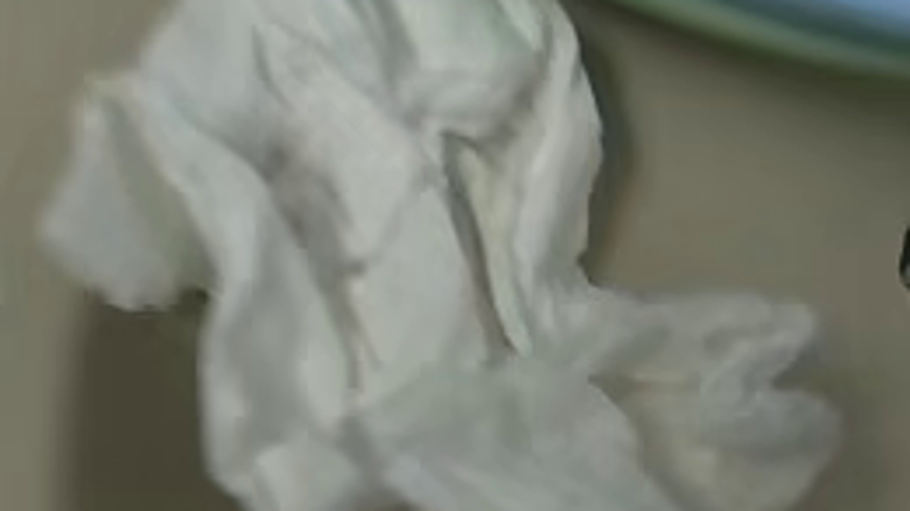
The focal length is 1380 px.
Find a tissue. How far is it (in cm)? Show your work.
Pixel: (351, 145)
Opposite edges: (83, 97), (813, 476)
Span in the image = sqrt((813 - 83)**2 + (476 - 97)**2) = 823 px
Physical span ~ 6.2 cm
Depth = focal length * physical span / span in the image = 1380 * 6.2 / 823 = 10.4 cm
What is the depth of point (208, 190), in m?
0.10
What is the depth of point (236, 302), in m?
0.10
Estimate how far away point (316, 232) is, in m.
0.10
